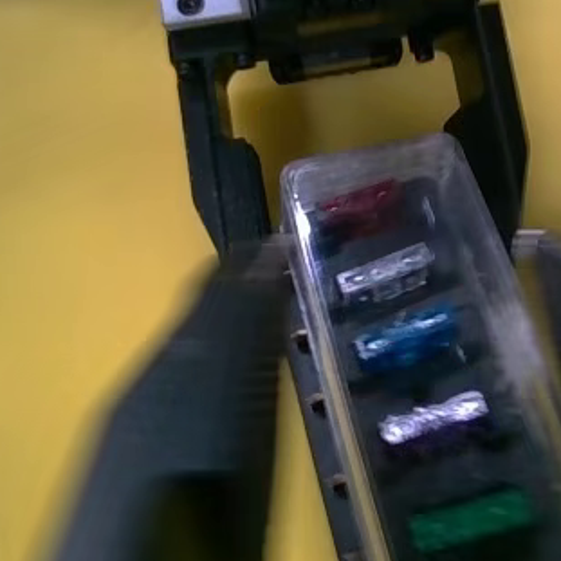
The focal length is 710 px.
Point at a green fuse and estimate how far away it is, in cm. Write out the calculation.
Pixel: (453, 525)
Edge pixels: (413, 537), (531, 503)
Apparent span = sqrt((531 - 413)**2 + (537 - 503)**2) = 123 px
Actual span ~ 2.1 cm
Depth = focal length * actual span / apparent span = 710 * 2.1 / 123 = 12.1 cm
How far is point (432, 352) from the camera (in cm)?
13.6
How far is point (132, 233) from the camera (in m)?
0.187
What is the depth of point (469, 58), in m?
0.178
